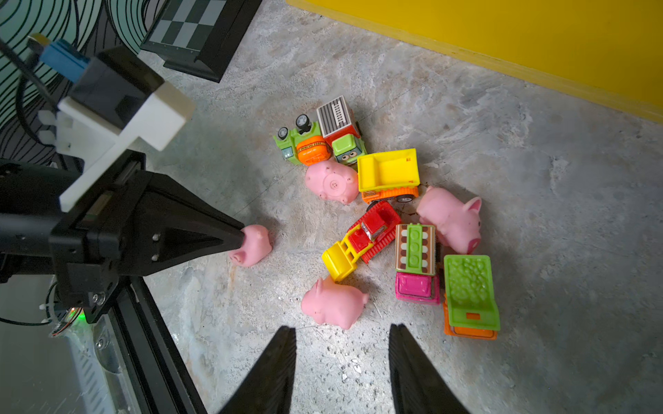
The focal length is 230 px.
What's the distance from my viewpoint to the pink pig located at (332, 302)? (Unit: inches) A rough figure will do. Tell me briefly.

The estimated depth of the pink pig located at (332, 302) from the camera is 6 inches.

